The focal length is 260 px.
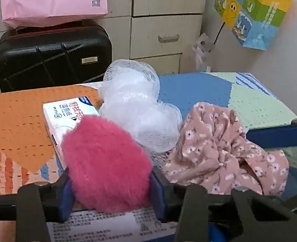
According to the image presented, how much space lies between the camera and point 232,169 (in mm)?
160

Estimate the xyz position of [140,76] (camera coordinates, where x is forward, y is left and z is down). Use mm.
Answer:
(208, 6, -35)

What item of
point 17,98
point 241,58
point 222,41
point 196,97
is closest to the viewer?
point 17,98

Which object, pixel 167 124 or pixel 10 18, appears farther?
pixel 10 18

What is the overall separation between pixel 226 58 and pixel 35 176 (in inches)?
39.00

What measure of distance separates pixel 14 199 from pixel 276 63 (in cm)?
86.2

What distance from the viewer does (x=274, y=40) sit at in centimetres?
76.1

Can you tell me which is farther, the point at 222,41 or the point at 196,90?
the point at 222,41

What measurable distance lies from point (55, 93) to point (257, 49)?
0.790 m

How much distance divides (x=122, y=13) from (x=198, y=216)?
97.0cm

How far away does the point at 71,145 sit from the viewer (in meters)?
0.140

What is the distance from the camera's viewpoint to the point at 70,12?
2.281ft

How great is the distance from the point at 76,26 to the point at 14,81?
0.845 feet

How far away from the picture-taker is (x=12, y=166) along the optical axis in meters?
0.184

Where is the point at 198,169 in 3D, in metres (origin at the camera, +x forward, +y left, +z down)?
(0.158, -0.031, 0.030)

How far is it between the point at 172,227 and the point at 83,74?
678mm

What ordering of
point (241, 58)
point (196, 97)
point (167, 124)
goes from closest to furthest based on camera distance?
point (167, 124), point (196, 97), point (241, 58)

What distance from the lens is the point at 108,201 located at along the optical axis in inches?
5.20

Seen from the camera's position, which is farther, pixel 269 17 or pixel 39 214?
pixel 269 17

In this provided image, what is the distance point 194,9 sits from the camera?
106.6 cm

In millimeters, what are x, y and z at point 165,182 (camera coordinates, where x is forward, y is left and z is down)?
(122, -8, 29)

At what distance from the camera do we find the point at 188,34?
44.86 inches

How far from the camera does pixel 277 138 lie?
0.191 meters
